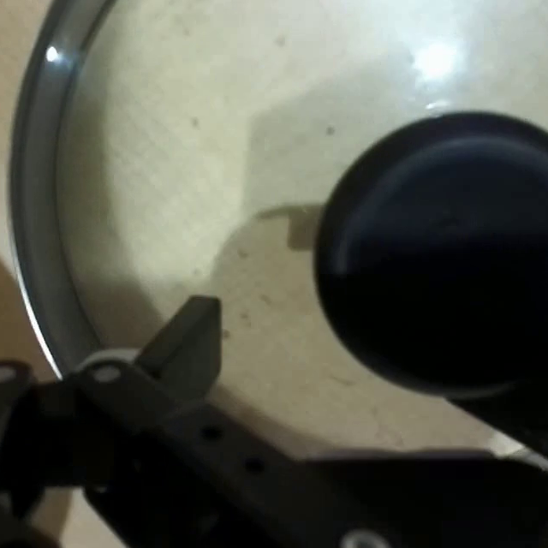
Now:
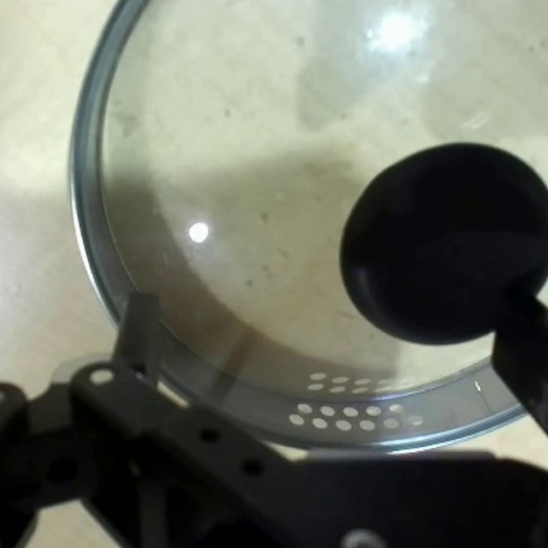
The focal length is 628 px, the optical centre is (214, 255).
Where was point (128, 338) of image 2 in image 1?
on the gripper
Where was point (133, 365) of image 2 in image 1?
on the gripper
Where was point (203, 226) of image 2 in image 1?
hidden
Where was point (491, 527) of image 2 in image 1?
on the gripper
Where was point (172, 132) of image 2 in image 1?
hidden
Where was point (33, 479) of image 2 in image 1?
on the gripper
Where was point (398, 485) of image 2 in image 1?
on the gripper
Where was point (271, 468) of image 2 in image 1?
on the gripper
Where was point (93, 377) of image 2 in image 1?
on the gripper
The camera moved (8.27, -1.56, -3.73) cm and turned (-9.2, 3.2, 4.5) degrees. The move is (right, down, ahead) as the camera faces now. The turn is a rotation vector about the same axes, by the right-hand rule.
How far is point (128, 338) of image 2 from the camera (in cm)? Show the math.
In image 1: it moves with the camera, so can't triangulate
Depth by eye ≈ 13.1 cm
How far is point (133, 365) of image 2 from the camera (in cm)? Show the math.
In image 1: it moves with the camera, so can't triangulate
Depth by eye ≈ 12.4 cm
